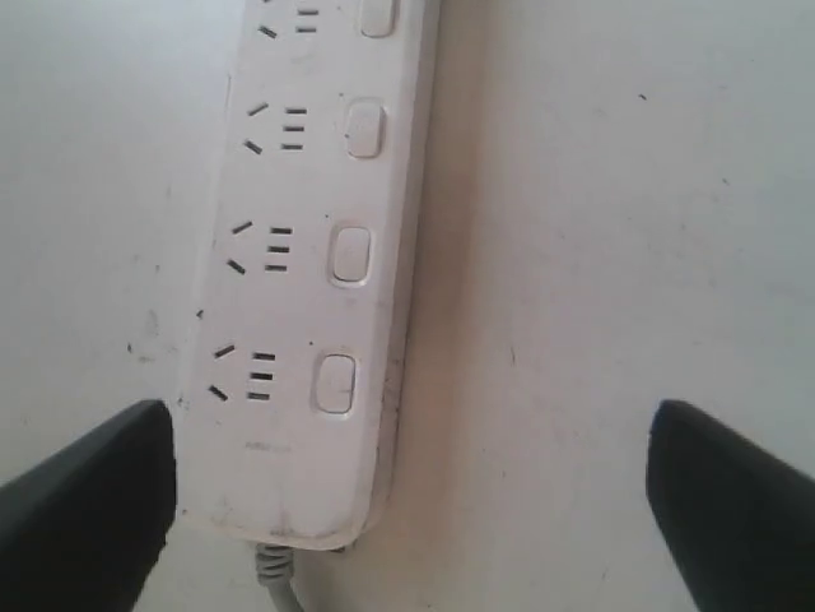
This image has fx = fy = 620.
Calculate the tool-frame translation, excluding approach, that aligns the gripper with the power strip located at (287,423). The gripper should go 39 mm left and 40 mm down.
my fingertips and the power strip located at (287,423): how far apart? Looks like 87 mm.
